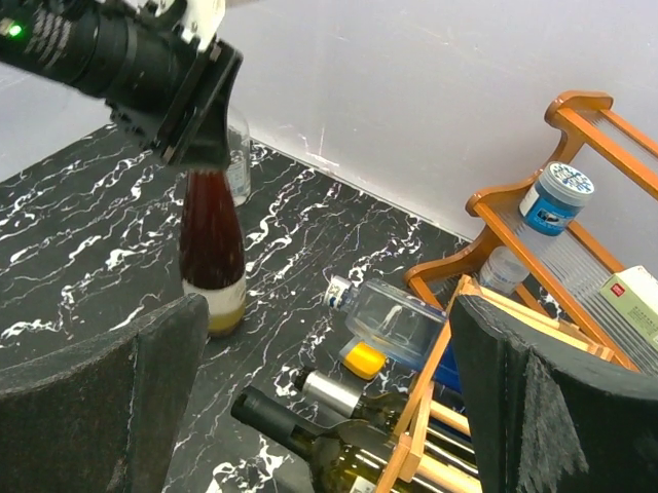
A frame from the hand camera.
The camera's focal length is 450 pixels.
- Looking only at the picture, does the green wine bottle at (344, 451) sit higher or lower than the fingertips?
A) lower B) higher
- A) lower
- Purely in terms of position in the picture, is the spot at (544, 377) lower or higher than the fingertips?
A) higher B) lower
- B) lower
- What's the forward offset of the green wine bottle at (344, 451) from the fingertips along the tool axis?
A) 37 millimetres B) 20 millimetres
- B) 20 millimetres
